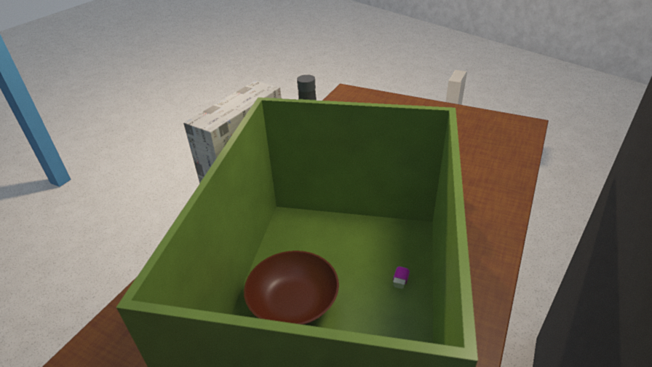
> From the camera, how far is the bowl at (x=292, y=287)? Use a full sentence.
The bowl at (x=292, y=287) has a depth from the camera of 65.2 cm.
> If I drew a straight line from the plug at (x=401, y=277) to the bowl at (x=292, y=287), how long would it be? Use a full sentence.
A string stretched from the plug at (x=401, y=277) to the bowl at (x=292, y=287) would measure 16.3 cm.
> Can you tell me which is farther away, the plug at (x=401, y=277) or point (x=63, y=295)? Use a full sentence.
Comparing the plug at (x=401, y=277) with point (x=63, y=295), the object at greater depth is point (x=63, y=295).
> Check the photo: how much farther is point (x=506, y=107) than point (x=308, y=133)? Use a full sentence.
Behind point (x=308, y=133), at a greater camera distance, sits point (x=506, y=107), by 201.1 cm.
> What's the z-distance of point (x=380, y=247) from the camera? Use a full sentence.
Point (x=380, y=247) lies at roughly 72.3 cm from the camera.
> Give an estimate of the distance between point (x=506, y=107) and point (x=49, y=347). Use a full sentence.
The distance separating point (x=506, y=107) and point (x=49, y=347) is roughly 260.0 cm.
